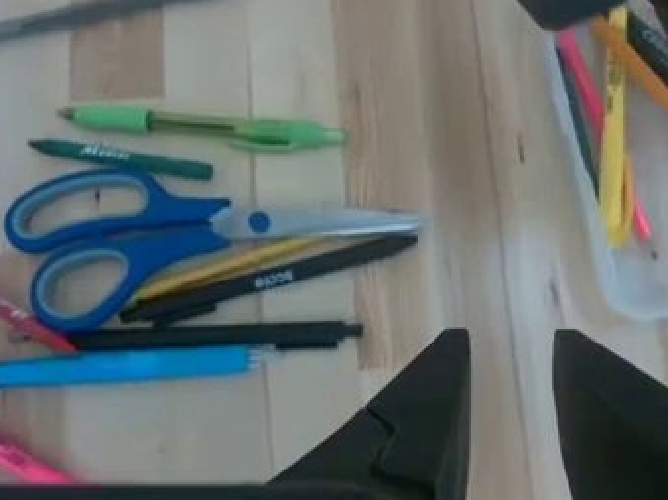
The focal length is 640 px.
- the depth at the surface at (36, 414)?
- The distance between the camera and the surface at (36, 414) comes out to 0.325 meters.
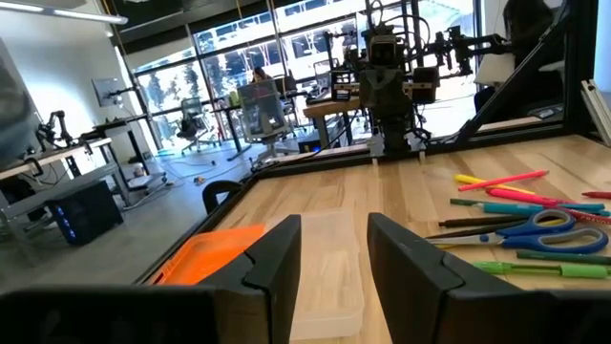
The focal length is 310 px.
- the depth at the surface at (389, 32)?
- The distance between the camera and the surface at (389, 32) comes out to 0.574 meters.
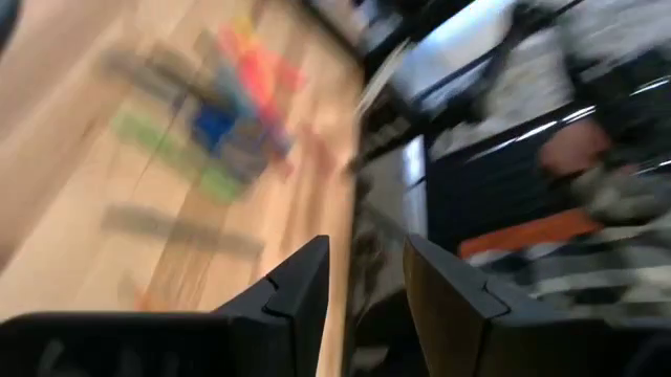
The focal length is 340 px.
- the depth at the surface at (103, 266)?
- The distance between the camera and the surface at (103, 266) comes out to 0.260 meters.
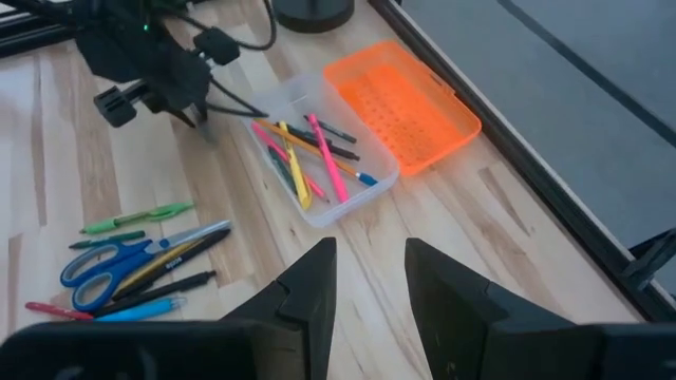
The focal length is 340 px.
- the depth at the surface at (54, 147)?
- The distance between the camera and the surface at (54, 147) comes out to 0.491 meters.
